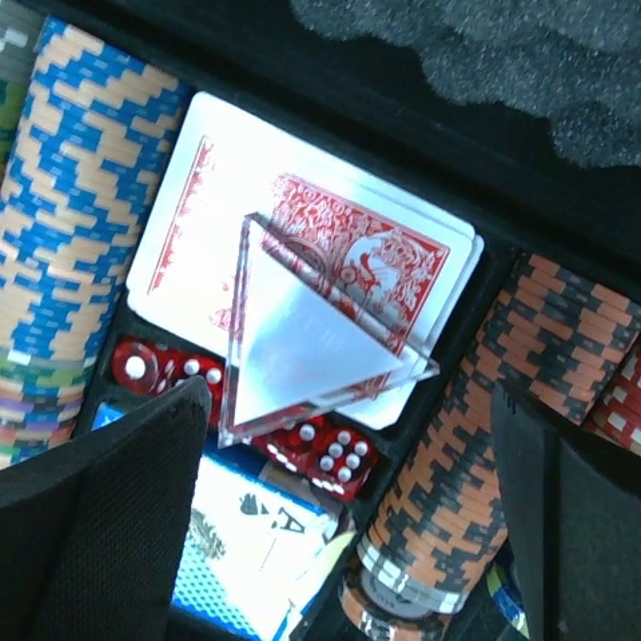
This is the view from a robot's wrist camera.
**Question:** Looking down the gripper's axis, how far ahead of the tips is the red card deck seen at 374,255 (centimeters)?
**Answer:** 3.9 centimeters

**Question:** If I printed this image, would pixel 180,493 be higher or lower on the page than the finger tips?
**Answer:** lower

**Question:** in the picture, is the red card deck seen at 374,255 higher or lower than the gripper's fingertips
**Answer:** higher

